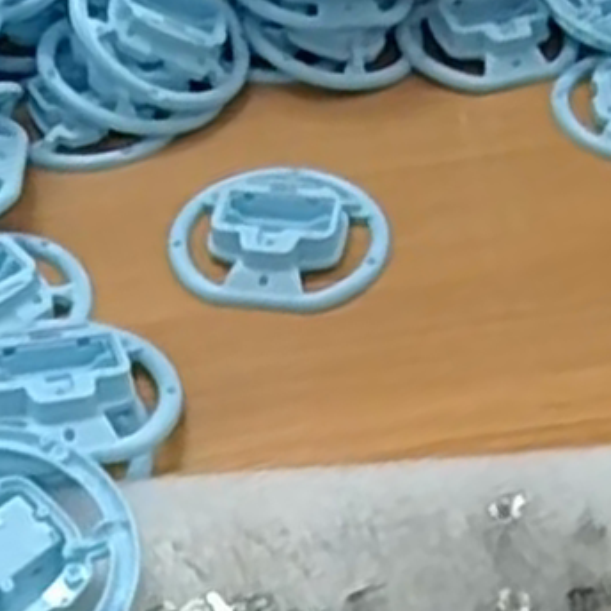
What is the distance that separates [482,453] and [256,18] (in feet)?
1.00

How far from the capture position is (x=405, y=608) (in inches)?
18.20

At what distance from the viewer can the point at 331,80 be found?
691mm

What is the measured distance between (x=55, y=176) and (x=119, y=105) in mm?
51

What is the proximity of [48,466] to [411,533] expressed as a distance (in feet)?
0.45

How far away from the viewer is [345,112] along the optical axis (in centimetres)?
68.4

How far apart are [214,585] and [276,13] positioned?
34.5 centimetres

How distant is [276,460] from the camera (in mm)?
518

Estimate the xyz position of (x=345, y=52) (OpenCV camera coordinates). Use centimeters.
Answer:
(2.2, -14.1, 70.7)

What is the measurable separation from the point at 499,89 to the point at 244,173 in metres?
0.17

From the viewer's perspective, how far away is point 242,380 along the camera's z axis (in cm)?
56.1

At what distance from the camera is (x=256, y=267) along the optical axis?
589mm

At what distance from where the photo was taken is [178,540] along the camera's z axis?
489 millimetres

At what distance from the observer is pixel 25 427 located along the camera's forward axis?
49.0 cm

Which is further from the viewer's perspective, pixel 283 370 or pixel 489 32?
pixel 489 32

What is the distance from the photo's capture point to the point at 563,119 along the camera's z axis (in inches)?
26.67

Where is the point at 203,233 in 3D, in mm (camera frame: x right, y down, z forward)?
(-49, -35, 610)

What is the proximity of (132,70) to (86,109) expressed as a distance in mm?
32

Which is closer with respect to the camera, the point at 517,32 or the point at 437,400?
the point at 437,400

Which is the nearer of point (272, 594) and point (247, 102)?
point (272, 594)

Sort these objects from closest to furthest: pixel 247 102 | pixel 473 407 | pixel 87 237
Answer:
1. pixel 473 407
2. pixel 87 237
3. pixel 247 102

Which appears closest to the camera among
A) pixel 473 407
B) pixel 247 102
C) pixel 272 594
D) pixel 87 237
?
pixel 272 594

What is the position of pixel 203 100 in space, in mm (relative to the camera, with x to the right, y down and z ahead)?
(-55, -110, 681)
